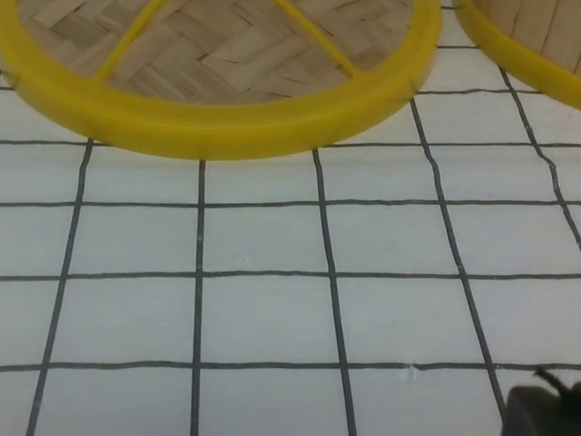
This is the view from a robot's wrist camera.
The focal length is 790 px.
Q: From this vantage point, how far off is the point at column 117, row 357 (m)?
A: Its depth is about 0.25 m.
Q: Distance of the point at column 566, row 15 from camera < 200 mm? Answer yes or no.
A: No
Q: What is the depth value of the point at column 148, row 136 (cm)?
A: Roughly 33 cm from the viewpoint.
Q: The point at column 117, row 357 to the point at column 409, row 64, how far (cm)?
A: approx 19 cm
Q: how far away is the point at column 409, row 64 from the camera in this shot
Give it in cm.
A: Looks like 36 cm.
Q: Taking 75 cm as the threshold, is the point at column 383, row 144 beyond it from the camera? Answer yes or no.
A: No
